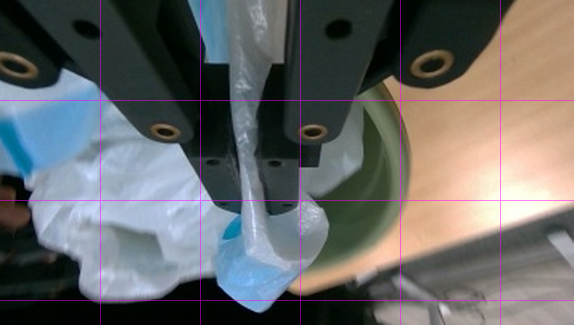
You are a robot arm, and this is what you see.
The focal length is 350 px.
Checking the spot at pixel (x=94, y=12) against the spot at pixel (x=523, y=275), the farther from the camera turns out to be the spot at pixel (x=523, y=275).
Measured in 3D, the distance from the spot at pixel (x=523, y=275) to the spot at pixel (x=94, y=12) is 2090 mm.
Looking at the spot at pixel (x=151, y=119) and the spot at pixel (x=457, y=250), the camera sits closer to the spot at pixel (x=151, y=119).
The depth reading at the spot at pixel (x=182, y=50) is 74 mm.
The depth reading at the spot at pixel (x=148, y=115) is 69 mm.
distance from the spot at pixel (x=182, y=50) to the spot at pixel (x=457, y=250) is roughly 1799 mm
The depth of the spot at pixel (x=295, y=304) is 1667 mm.
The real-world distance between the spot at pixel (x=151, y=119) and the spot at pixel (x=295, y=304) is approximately 1743 mm.
